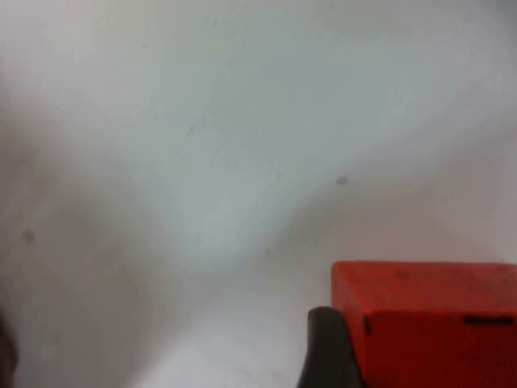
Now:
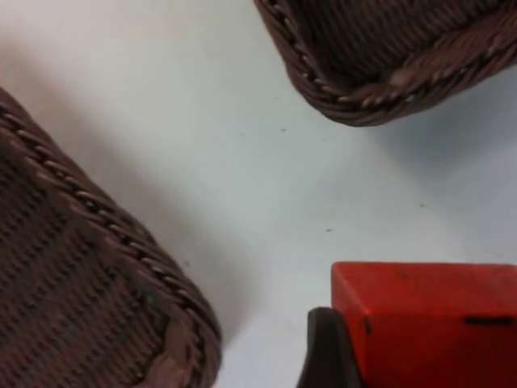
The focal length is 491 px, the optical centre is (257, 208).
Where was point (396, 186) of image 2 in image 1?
[494, 87]
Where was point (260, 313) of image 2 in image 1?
[177, 349]
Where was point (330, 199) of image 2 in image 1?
[342, 111]
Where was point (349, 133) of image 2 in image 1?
out of view
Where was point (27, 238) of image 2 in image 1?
out of view
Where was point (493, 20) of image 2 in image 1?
out of view
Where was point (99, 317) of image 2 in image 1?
out of view
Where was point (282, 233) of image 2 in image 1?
[230, 183]
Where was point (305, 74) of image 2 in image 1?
out of view
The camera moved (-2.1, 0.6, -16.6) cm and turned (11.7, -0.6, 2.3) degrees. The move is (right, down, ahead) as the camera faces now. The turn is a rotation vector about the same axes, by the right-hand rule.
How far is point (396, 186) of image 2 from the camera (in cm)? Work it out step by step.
Match in image 1: (494, 87)
Lens distortion: small
Corrected for the turn = (494, 87) rotated by (-11.7, 0.6, -2.3) degrees = (490, 180)
Parallax in x = 490 − 396 = 94 px
Pixels from centre = 490 − 257 = 233 px
Depth = (focal length × move right − pixels from centre × move ahead) / parallax = (491 × (-2.1) − 233 × (-16.6)) / 94 = (-1031.1 − (-3867.8)) / 94 = 2836.7 / 94 = 30.2 cm
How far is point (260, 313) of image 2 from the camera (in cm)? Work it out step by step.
Match in image 1: (177, 349)
Lens distortion: small
Corrected for the turn = (177, 349) rotated by (-11.7, 0.6, -2.3) degrees = (184, 469)
Parallax in y = 469 − 313 = 156 px
Pixels from centre = 469 − 208 = 261 px
Depth = (focal length × move down − pixels from centre × move ahead) / parallax = (491 × 0.6 − 261 × (-16.6)) / 156 = (294.6 − (-4332.6)) / 156 = 4627.2 / 156 = 29.7 cm
